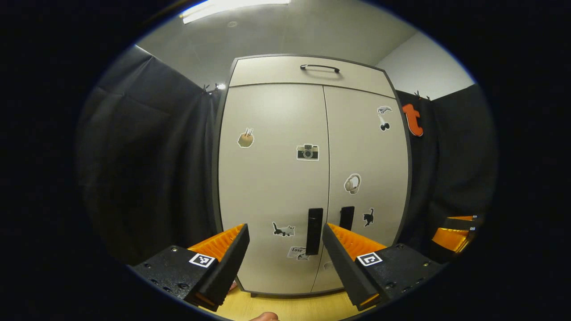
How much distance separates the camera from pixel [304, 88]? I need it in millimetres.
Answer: It's about 402 mm away.
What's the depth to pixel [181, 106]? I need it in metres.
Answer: Roughly 0.506 m from the viewpoint.
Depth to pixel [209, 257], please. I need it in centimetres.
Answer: Looks like 6.3 cm.
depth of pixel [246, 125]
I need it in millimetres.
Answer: About 407 mm.
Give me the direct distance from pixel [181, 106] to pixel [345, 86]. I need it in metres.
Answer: ~0.719 m
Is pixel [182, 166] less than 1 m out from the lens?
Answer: Yes.
